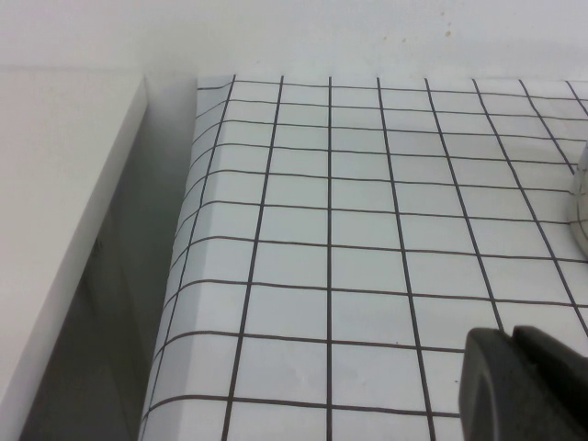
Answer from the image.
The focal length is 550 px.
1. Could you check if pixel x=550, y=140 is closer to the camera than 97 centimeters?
Yep.
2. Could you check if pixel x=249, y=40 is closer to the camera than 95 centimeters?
Yep.
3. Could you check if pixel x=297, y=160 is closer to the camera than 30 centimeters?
Nope.
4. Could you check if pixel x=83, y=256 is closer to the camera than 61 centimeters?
Yep.
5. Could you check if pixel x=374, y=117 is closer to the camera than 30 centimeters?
Nope.
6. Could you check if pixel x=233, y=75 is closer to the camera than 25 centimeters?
Nope.
